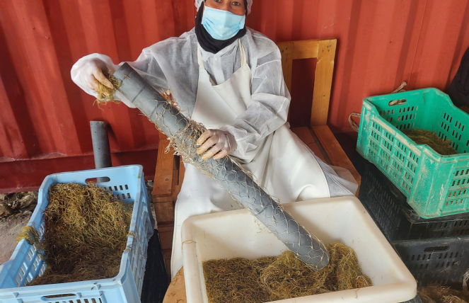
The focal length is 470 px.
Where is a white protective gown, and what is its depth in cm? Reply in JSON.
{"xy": [235, 111], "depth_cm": 186.0}
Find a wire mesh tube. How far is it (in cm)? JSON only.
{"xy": [221, 169], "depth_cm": 146.8}
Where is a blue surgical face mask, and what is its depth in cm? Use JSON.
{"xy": [222, 23], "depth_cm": 170.5}
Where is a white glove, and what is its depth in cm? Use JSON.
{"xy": [216, 144], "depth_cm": 145.4}
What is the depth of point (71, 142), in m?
2.33
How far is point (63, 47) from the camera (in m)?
2.07
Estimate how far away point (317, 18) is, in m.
2.15
